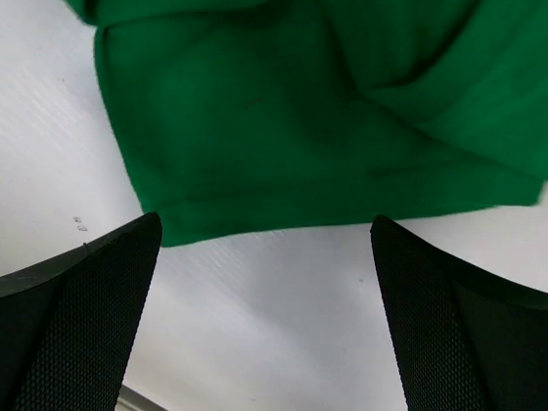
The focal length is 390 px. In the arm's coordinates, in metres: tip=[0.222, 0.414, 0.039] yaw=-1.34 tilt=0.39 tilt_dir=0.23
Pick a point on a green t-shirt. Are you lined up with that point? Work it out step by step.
Green t-shirt: pixel (292, 83)
Going straight down, the gripper lands at: (267, 193)
Gap right in the image ≈ 0.010 m
Gap up in the image ≈ 0.048 m
Image right, in the arm's axes = (cos(yaw), sin(yaw)) = (cos(-1.34), sin(-1.34)) = (0.229, -0.973)
Image up, in the arm's axes = (-sin(yaw), cos(yaw)) = (0.973, 0.229)
Move = gap right × image right + gap up × image up = 0.010 × (0.229, -0.973) + 0.048 × (0.973, 0.229) = (0.049, 0.001) m
Goal = tip + move = (0.222, 0.414) + (0.049, 0.001) = (0.271, 0.415) m
Distance to move = √(0.049² + 0.001²) = 0.049 m
Lined up (within 0.02 m)? 0.049 ≥ 0.02, so no
